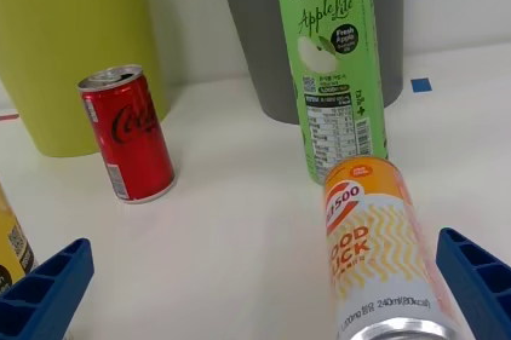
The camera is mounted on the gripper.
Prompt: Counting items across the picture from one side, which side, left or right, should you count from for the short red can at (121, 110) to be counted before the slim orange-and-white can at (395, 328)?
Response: Left.

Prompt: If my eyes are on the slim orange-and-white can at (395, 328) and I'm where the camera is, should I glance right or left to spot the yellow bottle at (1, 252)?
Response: Left.

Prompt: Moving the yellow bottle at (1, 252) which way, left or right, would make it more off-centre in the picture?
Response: Left.

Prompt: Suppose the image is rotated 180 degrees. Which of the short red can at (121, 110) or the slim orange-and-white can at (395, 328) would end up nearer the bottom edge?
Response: The short red can.

